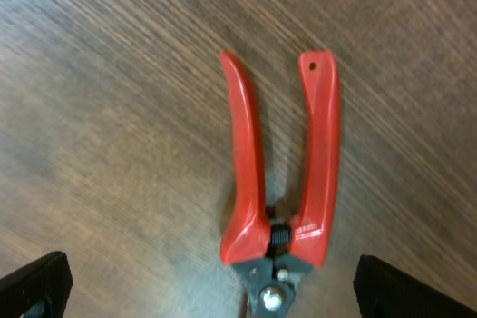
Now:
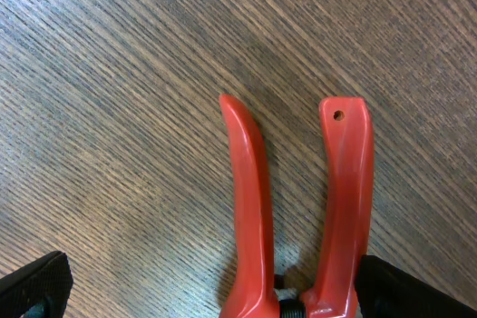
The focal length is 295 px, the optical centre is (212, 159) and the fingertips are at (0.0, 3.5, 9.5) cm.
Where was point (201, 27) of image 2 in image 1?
[198, 1]
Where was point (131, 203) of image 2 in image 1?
[146, 150]
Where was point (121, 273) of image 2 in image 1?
[141, 210]
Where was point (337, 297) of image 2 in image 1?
[315, 214]
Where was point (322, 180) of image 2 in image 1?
[301, 125]
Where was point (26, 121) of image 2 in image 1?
[60, 85]
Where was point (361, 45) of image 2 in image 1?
[325, 12]
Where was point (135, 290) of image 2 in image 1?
[153, 224]
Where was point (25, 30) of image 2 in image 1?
[57, 9]
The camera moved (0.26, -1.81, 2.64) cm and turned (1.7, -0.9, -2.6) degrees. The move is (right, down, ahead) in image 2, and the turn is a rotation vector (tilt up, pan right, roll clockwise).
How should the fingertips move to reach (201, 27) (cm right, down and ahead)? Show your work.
Match in image 1: (198, 1)
Lens distortion: small, but there's too little parallax to triangulate reliably
Depth: about 9.6 cm
Right of the camera = (x - centre x) * depth / focal length = (201 - 212) * 9.6 / 295 = -0.4 cm
Down from the camera = (y - centre y) * depth / focal length = (27 - 159) * 9.6 / 295 = -4.3 cm
Offset = (right, down, depth) - fingertips = (-0.4, -4.3, 9.6) - (0.0, 3.5, 9.5) = (-0.4, -7.8, 0.1) cm
Would closing now pinch that exact spot? no
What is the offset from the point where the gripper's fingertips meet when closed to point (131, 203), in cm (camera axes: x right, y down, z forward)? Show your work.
Match in image 1: (146, 150)
Lens distortion: small
Without the rotation = (146, 150) rotated by (-1.7, 0.9, 2.6) degrees = (151, 156)
Shift in y = 156 - 203 = -47 px
Pixels from centre = 156 - 159 = -3 px
Depth = (focal length * move down - pixels from centre * move ahead) / shift = (295 * (-1.81) - (-3) * 2.64) / (-47) = (-533.95 - (-7.92)) / (-47) = -526.03 / (-47) = 11.2 cm
Right of the camera = (x - centre x) * depth / focal length = (131 - 212) * 11.2 / 295 = -3.1 cm
Down from the camera = (y - centre y) * depth / focal length = (203 - 159) * 11.2 / 295 = 1.7 cm
Offset = (right, down, depth) - fingertips = (-3.1, 1.7, 11.2) - (0.0, 3.5, 9.5) = (-3.1, -1.8, 1.7) cm
Would closing now pinch that exact spot? no
